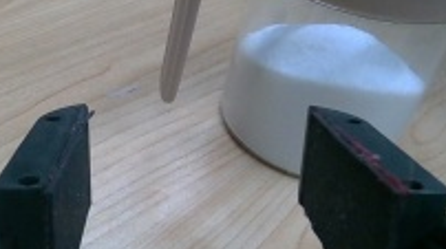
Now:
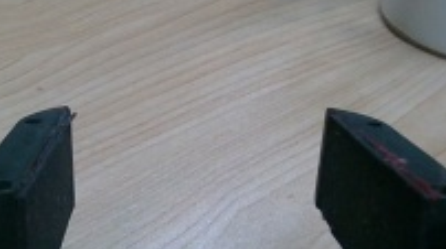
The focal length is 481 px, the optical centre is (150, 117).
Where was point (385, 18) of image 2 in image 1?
[226, 123]
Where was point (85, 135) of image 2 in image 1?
out of view
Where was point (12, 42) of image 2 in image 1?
out of view
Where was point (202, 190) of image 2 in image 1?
out of view
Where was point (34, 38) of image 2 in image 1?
out of view
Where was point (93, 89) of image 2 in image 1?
out of view
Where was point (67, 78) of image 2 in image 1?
out of view
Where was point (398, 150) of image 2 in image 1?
on the gripper
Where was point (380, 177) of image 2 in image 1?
on the gripper
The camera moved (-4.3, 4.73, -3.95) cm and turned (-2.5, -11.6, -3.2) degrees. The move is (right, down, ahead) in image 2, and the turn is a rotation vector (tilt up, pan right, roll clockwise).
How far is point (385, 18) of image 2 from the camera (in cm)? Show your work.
In image 1: (226, 123)
Lens distortion: small
Without the rotation = (226, 123) rotated by (2.5, 11.6, 3.2) degrees = (331, 109)
Disparity in y = 109 − 18 = 91 px
Pixels from centre = 109 − 117 = -8 px
Depth = (focal length × move down − pixels from centre × move ahead) ÷ disparity = (481 × 4.73 − (-8) × (-3.95)) ÷ 91 = (2275.13 − 31.6) ÷ 91 = 2243.53 ÷ 91 = 24.7 cm
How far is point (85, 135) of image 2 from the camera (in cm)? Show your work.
In image 1: out of view, so can't triangulate
Estimated depth ≈ 18.6 cm
